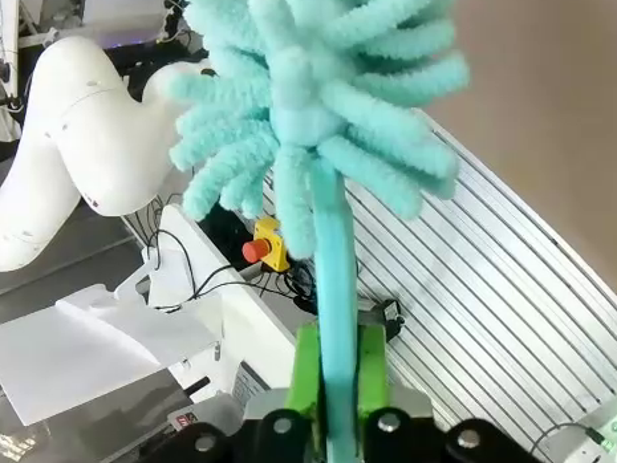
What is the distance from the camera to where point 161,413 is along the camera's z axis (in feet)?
9.29

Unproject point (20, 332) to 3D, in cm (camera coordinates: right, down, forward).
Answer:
(-69.3, 23.6, 99.0)

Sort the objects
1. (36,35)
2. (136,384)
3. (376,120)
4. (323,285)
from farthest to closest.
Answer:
(136,384)
(36,35)
(323,285)
(376,120)

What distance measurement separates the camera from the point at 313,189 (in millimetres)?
105

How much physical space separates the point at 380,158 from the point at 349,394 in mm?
63

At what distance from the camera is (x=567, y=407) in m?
0.61

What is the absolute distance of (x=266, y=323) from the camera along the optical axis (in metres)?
0.89

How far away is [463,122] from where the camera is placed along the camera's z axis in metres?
0.45

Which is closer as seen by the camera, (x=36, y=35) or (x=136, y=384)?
(x=36, y=35)

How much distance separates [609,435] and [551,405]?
0.11 meters

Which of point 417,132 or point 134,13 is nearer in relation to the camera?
point 417,132

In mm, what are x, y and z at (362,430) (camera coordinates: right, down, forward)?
(13, 49, 110)

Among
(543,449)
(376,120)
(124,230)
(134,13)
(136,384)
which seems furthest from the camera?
(124,230)

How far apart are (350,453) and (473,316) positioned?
2.015 ft

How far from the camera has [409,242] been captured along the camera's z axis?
724 mm

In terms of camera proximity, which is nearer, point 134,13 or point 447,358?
point 447,358

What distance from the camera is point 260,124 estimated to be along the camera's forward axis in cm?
11.1

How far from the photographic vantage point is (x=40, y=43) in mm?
1832

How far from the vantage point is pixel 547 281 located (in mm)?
585

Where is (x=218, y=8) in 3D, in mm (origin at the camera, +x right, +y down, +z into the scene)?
(-21, -52, 102)

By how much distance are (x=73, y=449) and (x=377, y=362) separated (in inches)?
114.90

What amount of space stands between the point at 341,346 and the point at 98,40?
2367 millimetres

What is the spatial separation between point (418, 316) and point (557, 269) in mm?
255
